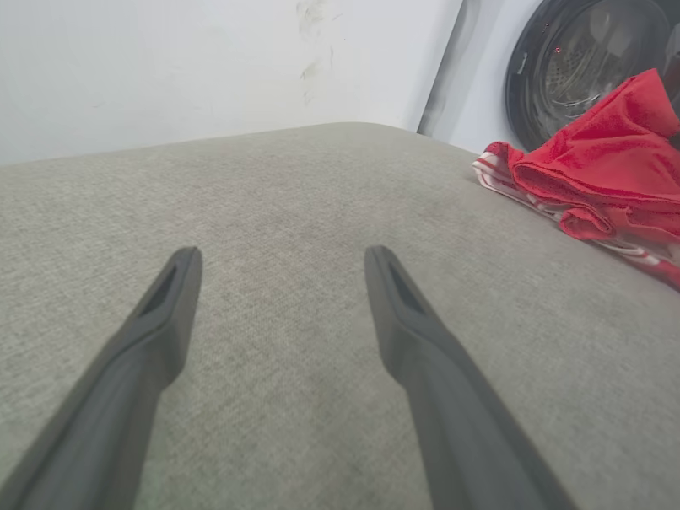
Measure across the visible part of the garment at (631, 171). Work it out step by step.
Real span ≈ 11.2 cm
Endpoints: (595, 241), (668, 101)
Span in pixels = √((668 - 595)² + (241 - 101)²) = 158 px
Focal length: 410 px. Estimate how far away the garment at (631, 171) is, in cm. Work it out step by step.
Depth = focal length · real span / span in pixels = 410 · 11.2 / 158 = 29.1 cm
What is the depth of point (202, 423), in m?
0.119
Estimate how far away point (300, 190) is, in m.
0.281
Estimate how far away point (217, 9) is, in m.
0.527
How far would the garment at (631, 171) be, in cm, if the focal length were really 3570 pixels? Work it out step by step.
Depth = focal length · real span / span in pixels = 3570 · 11.2 / 158 = 253.1 cm
